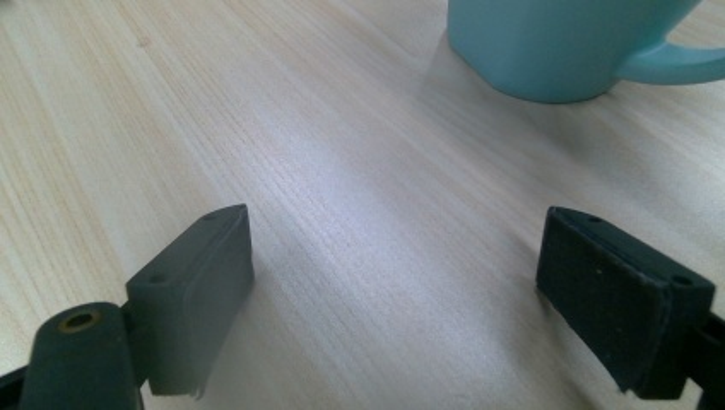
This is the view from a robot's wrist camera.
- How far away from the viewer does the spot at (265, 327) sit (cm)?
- 9.9 centimeters
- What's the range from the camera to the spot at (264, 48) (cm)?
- 15.2 centimeters
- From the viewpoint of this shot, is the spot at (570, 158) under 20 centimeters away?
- yes
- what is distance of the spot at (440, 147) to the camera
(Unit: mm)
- 126 millimeters
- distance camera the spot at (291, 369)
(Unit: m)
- 0.094 meters
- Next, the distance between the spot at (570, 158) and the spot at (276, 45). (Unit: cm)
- 12.0 centimeters
